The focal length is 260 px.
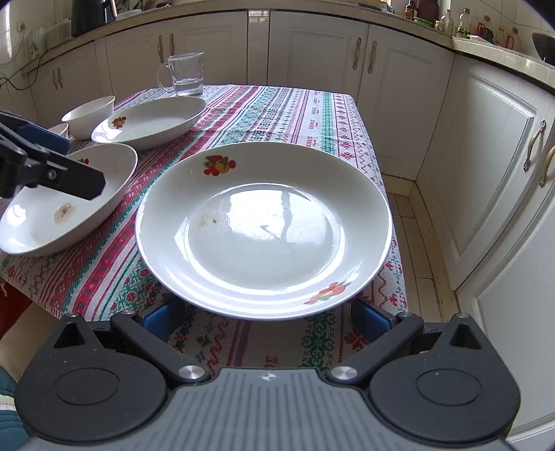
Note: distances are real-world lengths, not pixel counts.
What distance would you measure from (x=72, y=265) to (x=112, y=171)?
130 mm

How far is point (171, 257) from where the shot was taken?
160mm

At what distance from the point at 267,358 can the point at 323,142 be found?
273mm

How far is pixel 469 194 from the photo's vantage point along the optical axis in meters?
0.650

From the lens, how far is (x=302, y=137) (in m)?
0.324

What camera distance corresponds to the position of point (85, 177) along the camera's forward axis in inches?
4.52

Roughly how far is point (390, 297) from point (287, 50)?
1.028 meters

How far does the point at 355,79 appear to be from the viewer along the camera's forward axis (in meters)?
0.860

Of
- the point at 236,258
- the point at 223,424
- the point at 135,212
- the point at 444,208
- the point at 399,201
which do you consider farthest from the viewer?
the point at 399,201

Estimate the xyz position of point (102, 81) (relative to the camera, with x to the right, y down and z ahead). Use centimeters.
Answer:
(-88.8, -83.5, 97.3)

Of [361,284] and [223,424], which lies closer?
[223,424]

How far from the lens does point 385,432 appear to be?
1.39 inches

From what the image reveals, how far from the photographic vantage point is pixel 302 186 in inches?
8.98

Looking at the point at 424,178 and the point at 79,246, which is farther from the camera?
the point at 424,178

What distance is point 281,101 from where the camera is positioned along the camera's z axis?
1.466 feet

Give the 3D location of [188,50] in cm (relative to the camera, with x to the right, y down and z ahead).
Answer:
(-35.0, -81.3, 86.1)

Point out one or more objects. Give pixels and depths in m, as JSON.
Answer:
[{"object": "tiled floor", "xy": [416, 225], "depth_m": 1.045}]

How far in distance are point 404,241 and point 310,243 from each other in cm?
96.2
